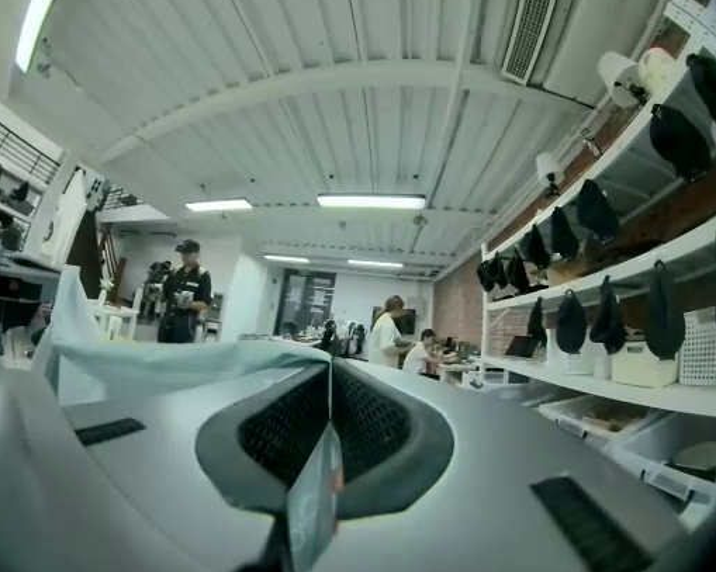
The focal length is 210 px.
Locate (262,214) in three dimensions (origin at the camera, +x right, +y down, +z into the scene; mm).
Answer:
(-1663, -1233, 3337)

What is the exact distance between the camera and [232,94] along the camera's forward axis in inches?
43.09

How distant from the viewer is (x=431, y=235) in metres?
3.74

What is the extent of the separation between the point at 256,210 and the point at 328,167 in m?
1.73

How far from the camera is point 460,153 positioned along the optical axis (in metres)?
1.79

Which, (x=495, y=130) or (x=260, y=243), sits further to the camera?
(x=260, y=243)

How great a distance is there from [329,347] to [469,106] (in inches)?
138.31

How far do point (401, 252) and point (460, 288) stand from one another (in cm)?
150.7

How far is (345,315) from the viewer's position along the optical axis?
17.626 feet

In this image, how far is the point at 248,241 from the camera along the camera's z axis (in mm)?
4728

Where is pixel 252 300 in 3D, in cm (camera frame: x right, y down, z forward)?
(-275.7, 42.1, 522.3)

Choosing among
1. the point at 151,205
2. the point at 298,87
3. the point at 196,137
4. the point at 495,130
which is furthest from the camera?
the point at 151,205

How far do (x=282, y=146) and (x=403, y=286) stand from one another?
171.65 inches

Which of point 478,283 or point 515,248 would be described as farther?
point 478,283

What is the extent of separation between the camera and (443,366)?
270.6 centimetres

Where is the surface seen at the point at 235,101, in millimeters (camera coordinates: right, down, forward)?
(-938, -1426, 1129)

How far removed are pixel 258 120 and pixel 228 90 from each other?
42.8 centimetres

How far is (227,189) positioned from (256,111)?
167.5cm

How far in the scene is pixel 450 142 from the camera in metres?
1.68

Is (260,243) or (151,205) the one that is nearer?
(151,205)

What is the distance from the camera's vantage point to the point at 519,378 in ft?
4.70

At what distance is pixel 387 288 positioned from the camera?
5.49m

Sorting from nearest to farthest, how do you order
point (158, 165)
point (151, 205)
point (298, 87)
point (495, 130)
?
point (298, 87)
point (495, 130)
point (158, 165)
point (151, 205)
